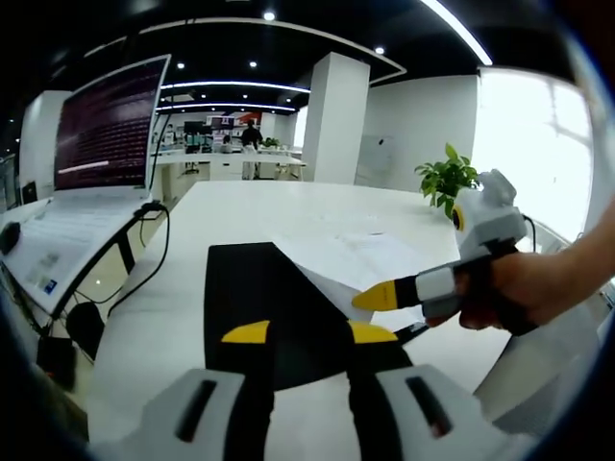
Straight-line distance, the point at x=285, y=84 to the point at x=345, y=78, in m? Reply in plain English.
Around 2.54 m.

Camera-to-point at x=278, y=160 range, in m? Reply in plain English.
Its depth is about 2.52 m.

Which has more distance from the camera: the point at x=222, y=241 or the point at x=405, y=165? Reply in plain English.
The point at x=405, y=165 is more distant.

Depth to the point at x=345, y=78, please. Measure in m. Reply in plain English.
The point at x=345, y=78 sits about 2.41 m away.

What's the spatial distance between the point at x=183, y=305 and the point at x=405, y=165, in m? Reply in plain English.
Around 3.34 m, point to point.

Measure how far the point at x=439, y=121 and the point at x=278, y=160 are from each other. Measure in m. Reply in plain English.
Straight line: 2.43 m.

